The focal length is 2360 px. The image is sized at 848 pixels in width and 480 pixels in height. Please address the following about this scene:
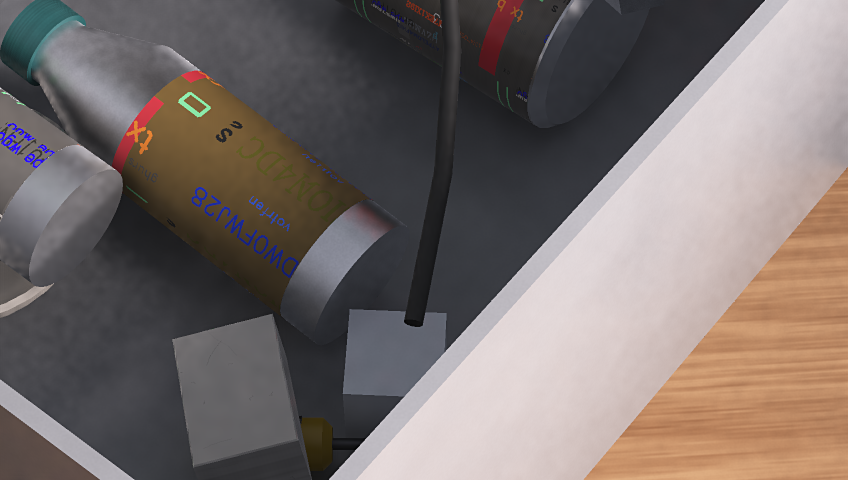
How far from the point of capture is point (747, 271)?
82.1 centimetres

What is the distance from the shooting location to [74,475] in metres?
0.615

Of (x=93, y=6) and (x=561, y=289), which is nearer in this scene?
(x=561, y=289)

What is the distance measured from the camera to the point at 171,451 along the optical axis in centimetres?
79.5

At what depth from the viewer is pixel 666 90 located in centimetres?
87.5

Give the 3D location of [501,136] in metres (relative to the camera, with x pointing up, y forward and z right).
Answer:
(0.038, 0.864, 0.028)

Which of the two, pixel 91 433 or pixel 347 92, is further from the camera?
pixel 347 92

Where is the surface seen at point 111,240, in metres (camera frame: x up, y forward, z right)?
(0.000, 0.841, -0.111)

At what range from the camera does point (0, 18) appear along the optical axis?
2.941 feet

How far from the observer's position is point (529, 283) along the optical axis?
0.633 meters

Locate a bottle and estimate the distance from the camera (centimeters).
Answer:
(212, 169), 78.8 centimeters

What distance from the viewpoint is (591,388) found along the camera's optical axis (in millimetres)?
737

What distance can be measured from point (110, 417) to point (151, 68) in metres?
0.120

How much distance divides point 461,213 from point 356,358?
0.092 metres

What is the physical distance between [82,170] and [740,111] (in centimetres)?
21.7

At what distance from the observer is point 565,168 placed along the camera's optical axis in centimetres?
85.6

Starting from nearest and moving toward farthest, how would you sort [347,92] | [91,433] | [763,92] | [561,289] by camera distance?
[561,289]
[763,92]
[91,433]
[347,92]

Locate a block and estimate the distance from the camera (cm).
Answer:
(240, 403), 75.1 cm

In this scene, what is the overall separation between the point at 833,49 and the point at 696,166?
0.084 m
